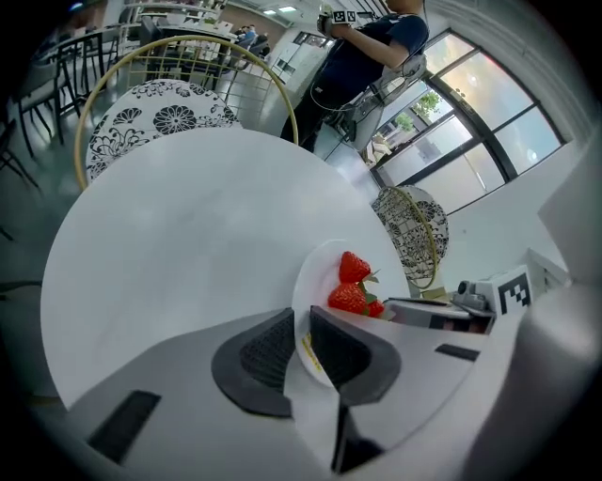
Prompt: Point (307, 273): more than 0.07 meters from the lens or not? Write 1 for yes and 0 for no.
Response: 1

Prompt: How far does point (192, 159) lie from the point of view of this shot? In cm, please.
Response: Its depth is about 10.6 centimeters.

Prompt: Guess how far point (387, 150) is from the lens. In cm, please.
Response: 267.4 centimeters or so.

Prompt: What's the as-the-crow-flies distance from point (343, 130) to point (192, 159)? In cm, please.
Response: 383.6 centimeters

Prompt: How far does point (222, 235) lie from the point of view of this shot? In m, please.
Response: 0.106 meters or so.

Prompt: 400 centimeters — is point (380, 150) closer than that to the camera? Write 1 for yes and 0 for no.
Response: 1

